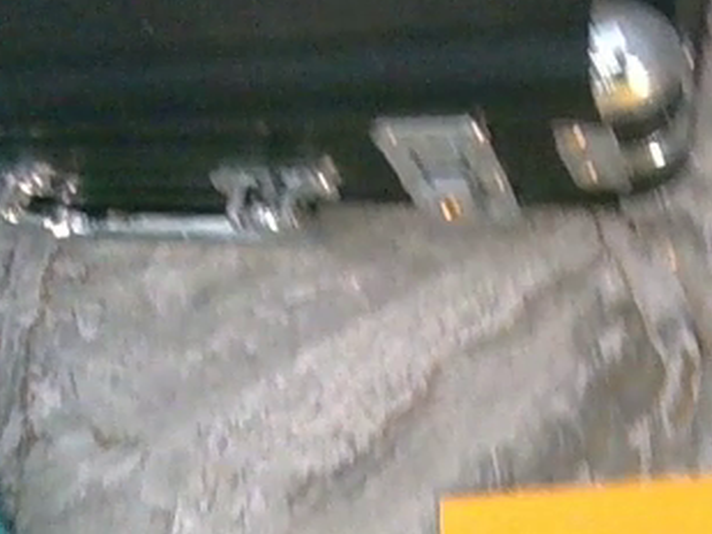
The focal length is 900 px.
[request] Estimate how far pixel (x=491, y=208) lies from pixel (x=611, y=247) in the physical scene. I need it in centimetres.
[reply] The estimated distance from pixel (x=491, y=208) to pixel (x=611, y=247) is 4cm.
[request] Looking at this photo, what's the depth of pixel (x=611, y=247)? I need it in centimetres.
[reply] In this image, the depth of pixel (x=611, y=247) is roughly 23cm.
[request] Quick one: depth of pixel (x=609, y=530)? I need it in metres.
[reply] The distance from the camera to pixel (x=609, y=530) is 0.20m.
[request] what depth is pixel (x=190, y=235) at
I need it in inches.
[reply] Seen from the camera, pixel (x=190, y=235) lies at a depth of 11in.
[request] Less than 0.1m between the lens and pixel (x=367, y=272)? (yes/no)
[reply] No.
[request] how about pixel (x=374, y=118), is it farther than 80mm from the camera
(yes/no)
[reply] Yes.
